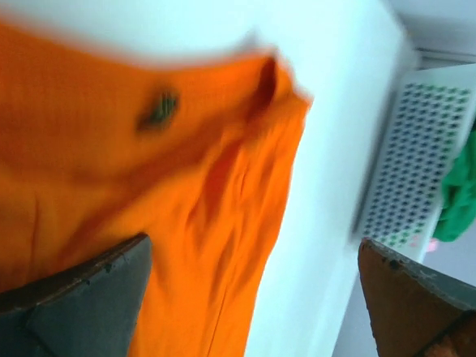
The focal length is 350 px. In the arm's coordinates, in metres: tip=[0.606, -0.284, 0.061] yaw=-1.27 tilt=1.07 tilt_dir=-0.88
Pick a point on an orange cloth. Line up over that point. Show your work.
Orange cloth: at (45, 177)
Spot straight below the gripper: (183, 209)
Error right in the picture: about -0.051 m
Error up in the picture: about 0.040 m
Picture right, in the arm's axes = (cos(yaw), sin(yaw)) = (cos(-1.27), sin(-1.27)) = (0.296, -0.955)
Picture up, in the arm's axes = (-sin(yaw), cos(yaw)) = (0.955, 0.296)
Move = error right * picture right + error up * picture up = -0.051 * (0.296, -0.955) + 0.040 * (0.955, 0.296) = (0.023, 0.061) m
New position = tip + move = (0.606, -0.284) + (0.023, 0.061) = (0.629, -0.223) m
Length of the move = sqrt(0.023^2 + 0.061^2) = 0.065 m
Lined up already (within 0.02 m)? 0.065 >= 0.02, so no
